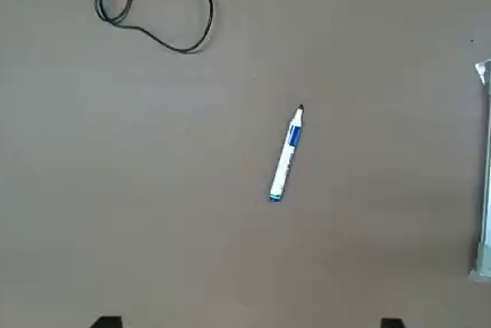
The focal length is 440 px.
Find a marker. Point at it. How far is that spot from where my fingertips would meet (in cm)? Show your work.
Where the fingertips would meet: at (254, 325), depth ≈ 15.6 cm
Marker: at (294, 129), depth ≈ 60.1 cm
Ahead = object depth - fingertip depth = 60.1 - 15.6 = 44.5 cm
Right of the fingertips ≈ 3.1 cm
Down from the fingertips ≈ -12.2 cm
Distance = sqrt(ahead^2 + right^2 + down^2) = sqrt(44.5^2 + 3.1^2 + (-12.2)^2) = 46.2 cm
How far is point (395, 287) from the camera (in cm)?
62.4
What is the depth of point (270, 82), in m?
0.604
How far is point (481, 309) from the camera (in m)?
0.622
